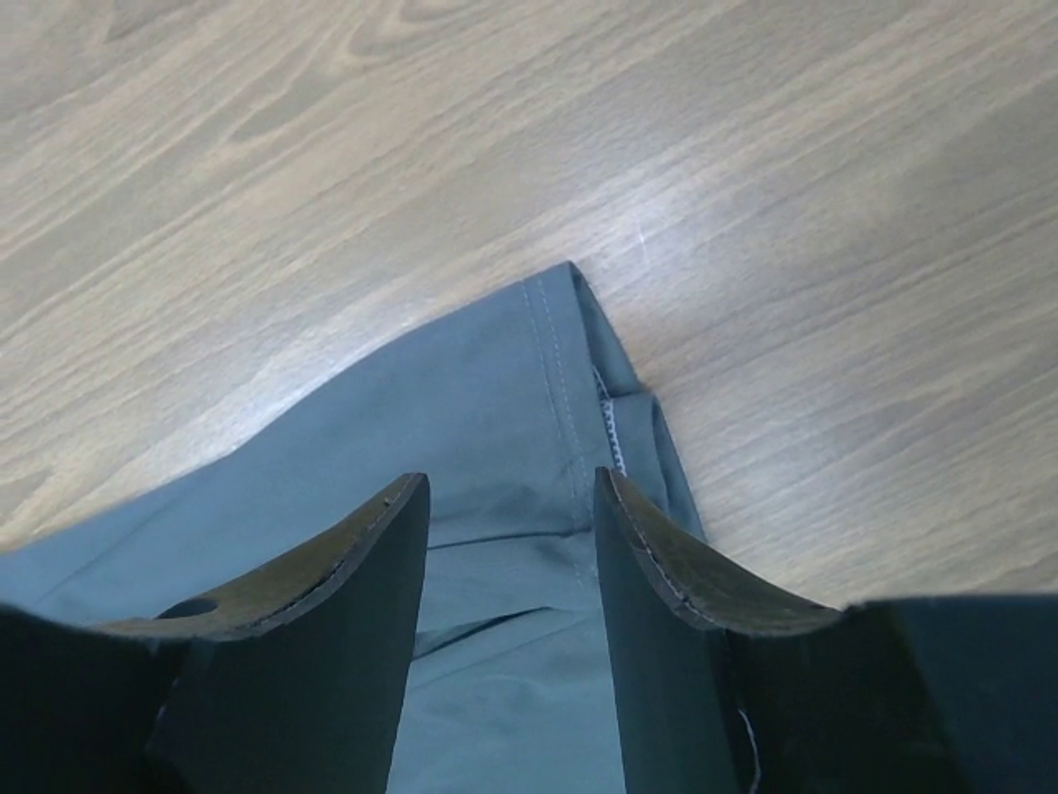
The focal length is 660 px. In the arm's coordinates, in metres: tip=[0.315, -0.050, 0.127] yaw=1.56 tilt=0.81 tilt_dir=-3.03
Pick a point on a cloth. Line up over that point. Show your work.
Cloth: pixel (513, 396)
Going straight down, the gripper lands at: (552, 434)
Offset right in the picture: about -0.015 m
Offset up in the picture: about 0.015 m
Picture right, in the arm's axes = (cos(yaw), sin(yaw)) = (cos(1.56), sin(1.56)) = (0.011, 1.000)
Picture up, in the arm's axes = (-sin(yaw), cos(yaw)) = (-1.000, 0.011)
Move = offset right * picture right + offset up * picture up = -0.015 * (0.011, 1.000) + 0.015 * (-1.000, 0.011) = (-0.015, -0.015) m
Target = tip + move = (0.315, -0.050) + (-0.015, -0.015) = (0.300, -0.065) m
Distance to move = sqrt((-0.015)^2 + (-0.015)^2) = 0.021 m
Lined up before the move (within 0.02 m)? 0.021 >= 0.02, so no
